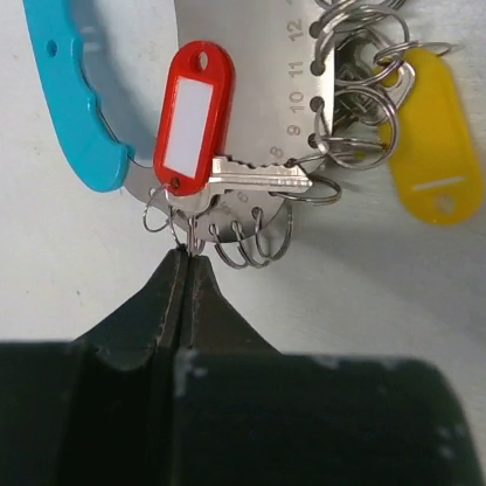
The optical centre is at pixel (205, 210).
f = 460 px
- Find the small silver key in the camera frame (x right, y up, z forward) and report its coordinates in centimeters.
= (0.7, 1.0, 13.5)
